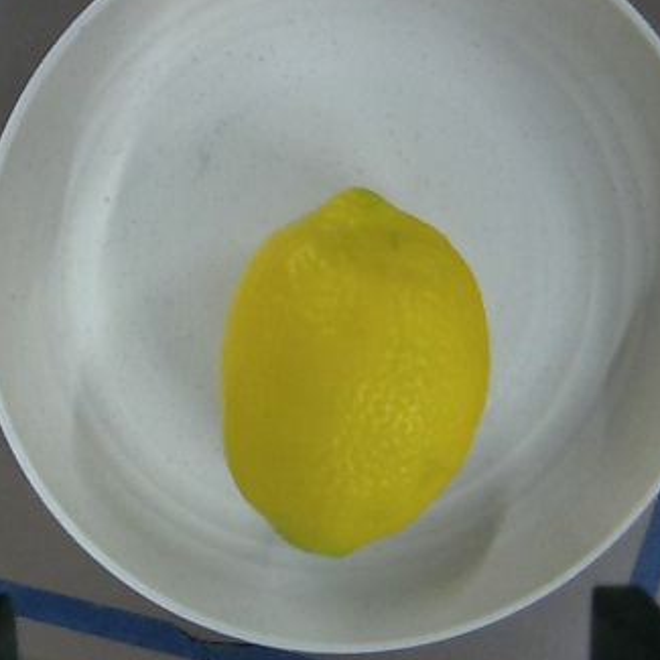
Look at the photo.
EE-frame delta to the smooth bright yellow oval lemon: Right by 1 inch; up by 1 inch; forward by 2 inches.
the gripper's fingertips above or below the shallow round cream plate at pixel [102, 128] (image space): Below.
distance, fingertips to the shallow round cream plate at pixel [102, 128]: 6 inches.
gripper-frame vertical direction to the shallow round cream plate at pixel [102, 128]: To aim directly at the shallow round cream plate at pixel [102, 128], the end effector must shift, in its own frame, up.
